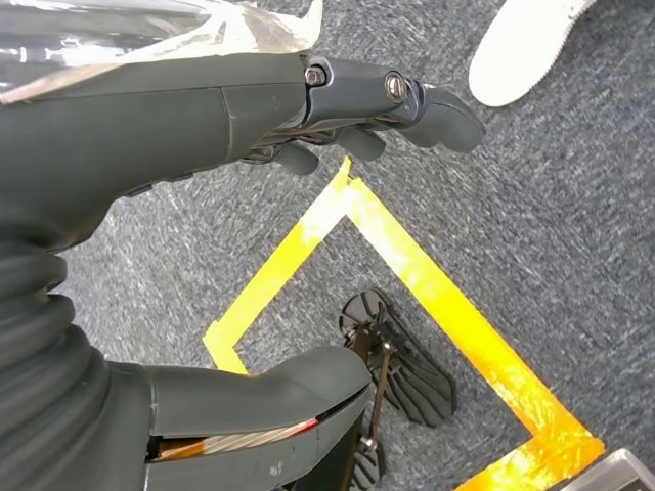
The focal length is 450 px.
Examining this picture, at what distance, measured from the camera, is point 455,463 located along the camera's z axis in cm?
62.7

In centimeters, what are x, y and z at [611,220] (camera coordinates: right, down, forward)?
(35.2, -3.1, 52.1)

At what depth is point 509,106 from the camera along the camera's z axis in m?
0.591

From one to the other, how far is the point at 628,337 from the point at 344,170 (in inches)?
18.68

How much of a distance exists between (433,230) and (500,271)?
115 mm

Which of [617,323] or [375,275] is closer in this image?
[617,323]

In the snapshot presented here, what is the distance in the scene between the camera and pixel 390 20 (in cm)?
68.9

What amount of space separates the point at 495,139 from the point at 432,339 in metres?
0.302

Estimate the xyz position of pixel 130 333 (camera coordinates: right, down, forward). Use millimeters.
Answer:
(-461, 208, 1076)

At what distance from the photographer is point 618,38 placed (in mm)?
517

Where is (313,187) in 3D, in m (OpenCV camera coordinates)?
(-0.023, -0.101, 0.780)

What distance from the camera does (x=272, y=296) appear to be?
0.830 meters

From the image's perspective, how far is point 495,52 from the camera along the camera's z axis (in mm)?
590

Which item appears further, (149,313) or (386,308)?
(149,313)

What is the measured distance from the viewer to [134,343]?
1066mm

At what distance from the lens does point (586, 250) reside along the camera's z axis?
537 mm

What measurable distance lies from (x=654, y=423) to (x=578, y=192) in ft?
0.961

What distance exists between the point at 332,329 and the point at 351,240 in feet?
0.510

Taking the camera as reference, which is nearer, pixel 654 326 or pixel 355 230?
pixel 654 326

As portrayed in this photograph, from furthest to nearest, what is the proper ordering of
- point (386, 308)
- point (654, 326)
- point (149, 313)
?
1. point (149, 313)
2. point (386, 308)
3. point (654, 326)

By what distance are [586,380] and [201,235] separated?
742mm

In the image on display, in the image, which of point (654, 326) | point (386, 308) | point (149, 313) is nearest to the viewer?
point (654, 326)

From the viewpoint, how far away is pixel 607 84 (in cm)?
52.4
